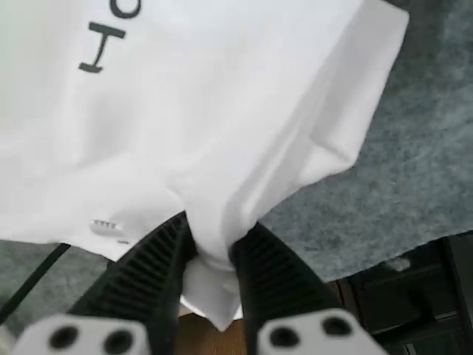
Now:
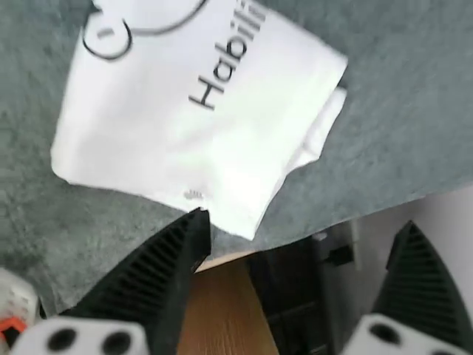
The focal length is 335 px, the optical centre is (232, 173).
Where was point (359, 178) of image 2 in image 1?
[450, 174]
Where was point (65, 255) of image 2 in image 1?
[34, 303]
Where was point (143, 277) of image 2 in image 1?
on the gripper
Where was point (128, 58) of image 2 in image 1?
out of view
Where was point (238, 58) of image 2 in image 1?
out of view
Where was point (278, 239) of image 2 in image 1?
hidden
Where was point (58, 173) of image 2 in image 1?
out of view
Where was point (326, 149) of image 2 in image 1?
[376, 132]
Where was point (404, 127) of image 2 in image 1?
out of view
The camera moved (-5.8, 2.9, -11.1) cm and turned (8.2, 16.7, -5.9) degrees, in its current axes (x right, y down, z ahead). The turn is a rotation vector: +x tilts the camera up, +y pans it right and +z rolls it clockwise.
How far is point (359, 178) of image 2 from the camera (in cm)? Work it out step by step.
In image 1: (450, 174)
Lens distortion: small
Corrected for the turn = (450, 174) rotated by (-8.2, -16.7, 5.9) degrees = (329, 235)
Parallax in y = 235 - 178 = 57 px
Pixels from centre = 235 - 173 = 62 px
Depth = (focal length * move down - pixels from centre * move ahead) / parallax = (335 * 2.9 - 62 * (-11.1)) / 57 = (971.5 - (-688.2)) / 57 = 1659.7 / 57 = 29.1 cm
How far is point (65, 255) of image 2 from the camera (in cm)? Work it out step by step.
In image 1: (34, 303)
Lens distortion: small
Corrected for the turn = (34, 303) rotated by (-8.2, -16.7, 5.9) degrees = (-179, 375)
Parallax in x = -179 - 65 = -244 px
Pixels from centre = -179 - 232 = -411 px
Depth = (focal length * move right - pixels from centre * move ahead) / parallax = (335 * (-5.8) - (-411) * (-11.1)) / (-244) = (-1943 - 4562.1) / (-244) = -6505.1 / (-244) = 26.7 cm
